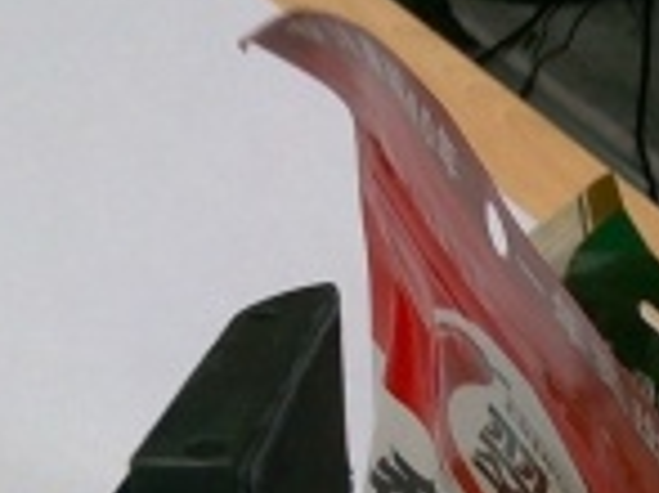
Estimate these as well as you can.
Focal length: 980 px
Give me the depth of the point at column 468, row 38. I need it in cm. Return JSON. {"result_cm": 165.3}
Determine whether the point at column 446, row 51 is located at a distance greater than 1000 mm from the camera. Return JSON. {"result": false}
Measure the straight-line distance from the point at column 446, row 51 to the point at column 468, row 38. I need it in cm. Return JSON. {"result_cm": 114.1}
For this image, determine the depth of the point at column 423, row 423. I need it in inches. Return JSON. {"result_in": 8.1}
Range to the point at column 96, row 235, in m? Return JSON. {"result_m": 0.422}
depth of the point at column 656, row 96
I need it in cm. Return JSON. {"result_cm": 158.0}
